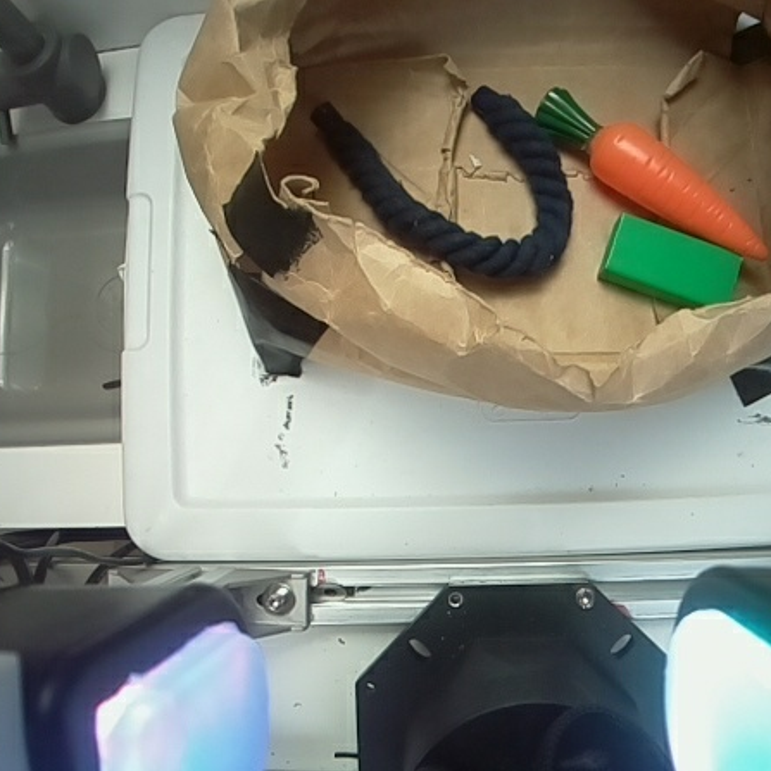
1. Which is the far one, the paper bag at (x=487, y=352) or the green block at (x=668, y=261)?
green block
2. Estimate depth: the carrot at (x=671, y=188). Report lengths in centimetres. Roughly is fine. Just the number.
26
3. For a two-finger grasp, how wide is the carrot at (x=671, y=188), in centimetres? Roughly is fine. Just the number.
3
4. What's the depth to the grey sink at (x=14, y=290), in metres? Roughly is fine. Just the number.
0.35
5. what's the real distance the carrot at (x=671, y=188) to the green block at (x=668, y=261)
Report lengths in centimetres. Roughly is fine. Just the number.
3
